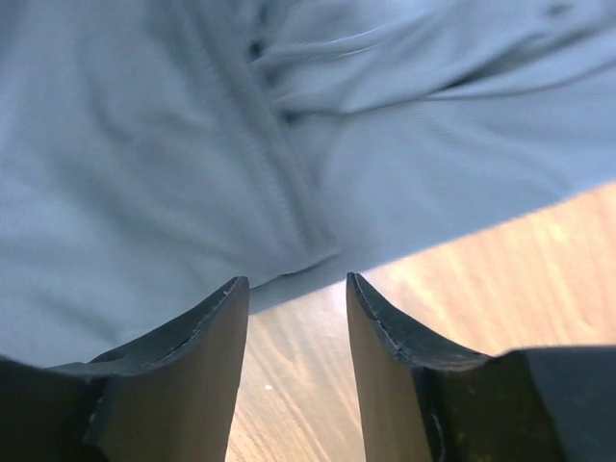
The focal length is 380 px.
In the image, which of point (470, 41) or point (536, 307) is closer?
point (470, 41)

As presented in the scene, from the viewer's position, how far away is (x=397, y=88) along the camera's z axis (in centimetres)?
19.0

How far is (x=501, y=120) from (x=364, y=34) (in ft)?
0.28

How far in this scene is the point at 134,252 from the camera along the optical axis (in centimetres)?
18.7

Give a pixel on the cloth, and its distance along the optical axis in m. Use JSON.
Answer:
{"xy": [144, 144], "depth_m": 0.178}

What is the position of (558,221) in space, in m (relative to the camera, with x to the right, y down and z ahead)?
(0.142, -0.007, 0.215)

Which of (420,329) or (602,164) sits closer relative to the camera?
(420,329)

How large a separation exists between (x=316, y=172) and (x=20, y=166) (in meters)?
0.14

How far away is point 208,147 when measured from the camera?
0.599 ft

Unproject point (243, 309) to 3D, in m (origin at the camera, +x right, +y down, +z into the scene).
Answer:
(-0.024, 0.028, 0.139)

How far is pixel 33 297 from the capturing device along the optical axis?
7.24 inches

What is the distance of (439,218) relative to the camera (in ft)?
0.67

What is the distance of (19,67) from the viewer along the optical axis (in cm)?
16.6

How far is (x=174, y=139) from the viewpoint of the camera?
180 millimetres

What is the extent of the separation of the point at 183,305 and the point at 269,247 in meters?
0.05

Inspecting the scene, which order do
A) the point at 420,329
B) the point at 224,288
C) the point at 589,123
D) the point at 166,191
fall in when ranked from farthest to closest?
the point at 589,123 → the point at 166,191 → the point at 224,288 → the point at 420,329

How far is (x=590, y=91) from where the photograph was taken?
20.2 cm

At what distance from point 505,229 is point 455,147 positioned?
56 millimetres
